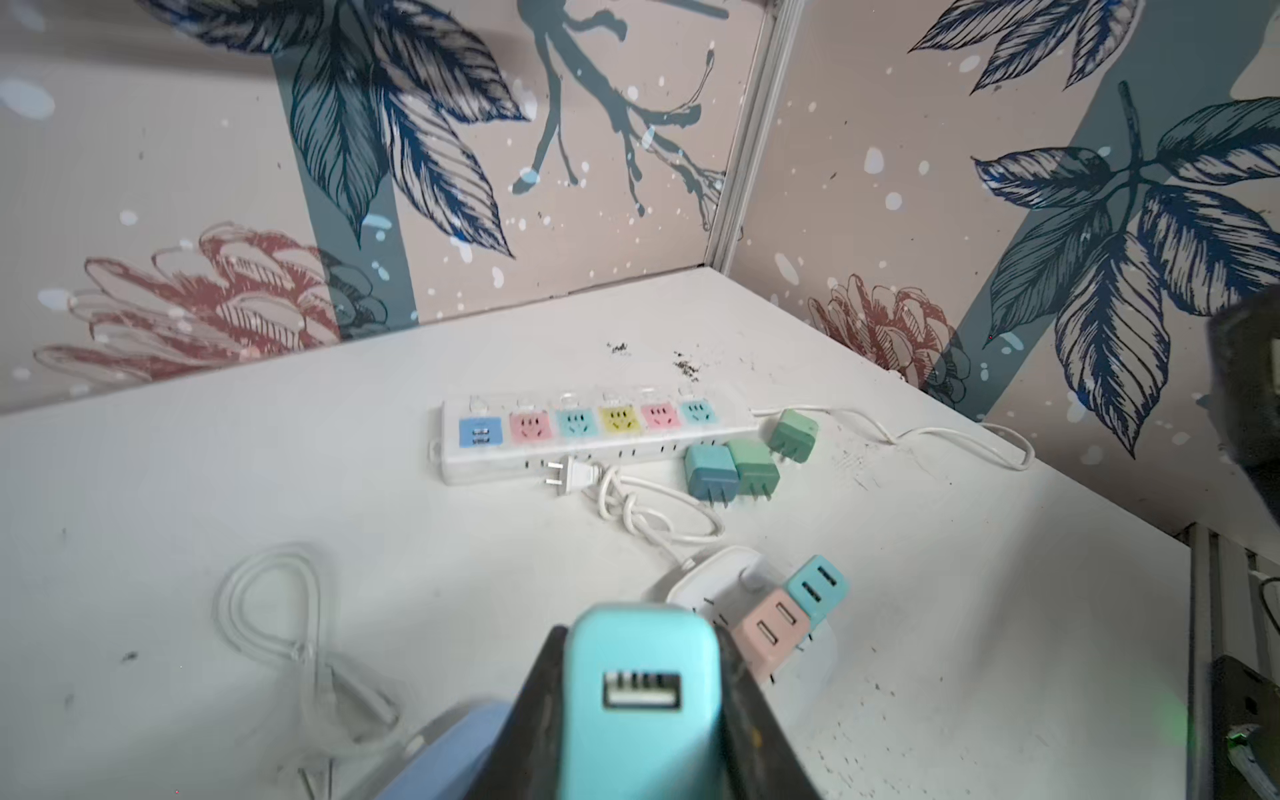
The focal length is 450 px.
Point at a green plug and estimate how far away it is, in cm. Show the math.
Pixel: (753, 459)
Edges: (747, 439), (763, 494)
Span in the image = √((763 - 747)² + (494 - 439)²) = 57 px
Physical span ≈ 5.2 cm
Depth = focal length · physical span / span in the image = 450 · 5.2 / 57 = 41.1 cm
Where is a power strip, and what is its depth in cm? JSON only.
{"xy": [513, 431], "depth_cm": 39.2}
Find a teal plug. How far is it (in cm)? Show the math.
Pixel: (709, 459)
Edges: (712, 445), (712, 503)
Span in the image = 503 - 445 = 58 px
Physical span ≈ 5.1 cm
Depth = focal length · physical span / span in the image = 450 · 5.1 / 58 = 39.6 cm
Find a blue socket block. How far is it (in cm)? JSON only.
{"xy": [815, 587], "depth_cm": 27.0}
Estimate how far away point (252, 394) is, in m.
0.414
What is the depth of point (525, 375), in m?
0.505
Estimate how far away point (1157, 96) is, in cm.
43.4
